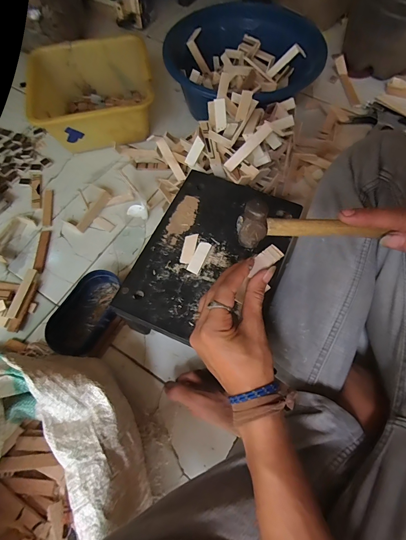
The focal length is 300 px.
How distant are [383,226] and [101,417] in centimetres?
38.2

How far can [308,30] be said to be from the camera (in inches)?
26.63

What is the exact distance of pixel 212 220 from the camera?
482 mm

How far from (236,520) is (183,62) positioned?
0.822m

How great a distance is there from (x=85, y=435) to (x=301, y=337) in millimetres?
305

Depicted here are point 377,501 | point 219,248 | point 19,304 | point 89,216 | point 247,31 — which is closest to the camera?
point 377,501

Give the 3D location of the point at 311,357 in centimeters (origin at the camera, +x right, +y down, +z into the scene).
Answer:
(14.8, 11.9, 40.7)

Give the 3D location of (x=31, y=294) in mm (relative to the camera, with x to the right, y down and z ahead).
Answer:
(-325, 46, 568)

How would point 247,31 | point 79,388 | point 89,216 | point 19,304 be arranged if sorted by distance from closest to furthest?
point 79,388 < point 19,304 < point 89,216 < point 247,31

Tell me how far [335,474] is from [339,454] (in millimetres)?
26

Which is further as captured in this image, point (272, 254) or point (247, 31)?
point (247, 31)

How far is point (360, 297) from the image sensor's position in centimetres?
40.3

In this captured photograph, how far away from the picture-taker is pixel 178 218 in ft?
1.581

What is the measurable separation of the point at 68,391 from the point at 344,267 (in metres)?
0.394

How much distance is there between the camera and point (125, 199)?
0.648 metres

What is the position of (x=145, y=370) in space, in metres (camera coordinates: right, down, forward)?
(-0.099, 0.173, 0.514)

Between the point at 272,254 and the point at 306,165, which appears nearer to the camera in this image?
the point at 272,254

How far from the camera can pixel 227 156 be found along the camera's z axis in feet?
1.779

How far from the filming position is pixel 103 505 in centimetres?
32.7

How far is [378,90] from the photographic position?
0.795 m

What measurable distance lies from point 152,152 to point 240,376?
582 mm

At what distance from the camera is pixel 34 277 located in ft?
1.904

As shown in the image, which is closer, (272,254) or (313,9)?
(272,254)
